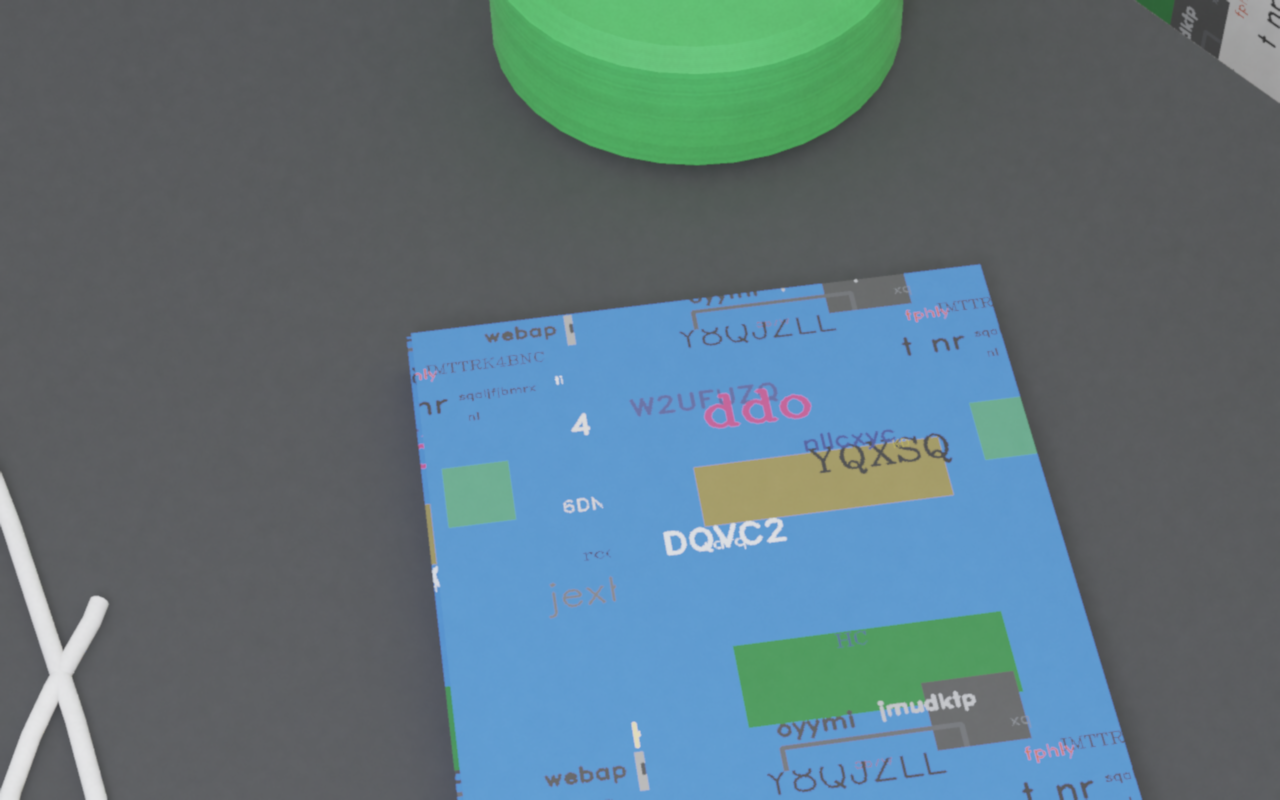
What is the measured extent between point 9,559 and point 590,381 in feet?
0.389

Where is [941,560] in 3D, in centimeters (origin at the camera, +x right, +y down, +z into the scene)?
(5.7, 3.0, 48.7)

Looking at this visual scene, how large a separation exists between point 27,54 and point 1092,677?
0.939 feet

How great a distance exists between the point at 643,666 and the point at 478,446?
61 mm

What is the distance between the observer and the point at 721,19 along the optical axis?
54.7 cm

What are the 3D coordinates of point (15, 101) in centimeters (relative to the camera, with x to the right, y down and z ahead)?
(-14.1, -6.7, 58.6)

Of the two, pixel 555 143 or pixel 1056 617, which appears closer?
pixel 1056 617

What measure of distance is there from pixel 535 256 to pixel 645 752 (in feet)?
0.433

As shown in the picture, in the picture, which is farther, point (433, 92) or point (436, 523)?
point (433, 92)

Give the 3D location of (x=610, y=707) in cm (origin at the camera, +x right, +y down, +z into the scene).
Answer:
(-0.5, 5.5, 46.9)

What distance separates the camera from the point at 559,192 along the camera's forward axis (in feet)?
1.853

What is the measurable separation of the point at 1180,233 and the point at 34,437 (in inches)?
9.55

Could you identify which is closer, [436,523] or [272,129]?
[436,523]

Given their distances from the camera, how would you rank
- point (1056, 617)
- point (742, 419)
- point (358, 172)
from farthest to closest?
point (358, 172), point (742, 419), point (1056, 617)

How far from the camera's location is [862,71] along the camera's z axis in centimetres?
56.5

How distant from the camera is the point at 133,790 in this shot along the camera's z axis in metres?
0.472

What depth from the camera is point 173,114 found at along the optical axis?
0.583 meters

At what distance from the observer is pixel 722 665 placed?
474 millimetres

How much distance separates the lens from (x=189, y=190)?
568mm

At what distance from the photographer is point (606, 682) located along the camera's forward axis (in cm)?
47.2

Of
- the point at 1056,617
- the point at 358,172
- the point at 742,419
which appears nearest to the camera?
the point at 1056,617

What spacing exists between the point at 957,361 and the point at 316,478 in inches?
5.10

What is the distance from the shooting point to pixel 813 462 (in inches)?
19.79
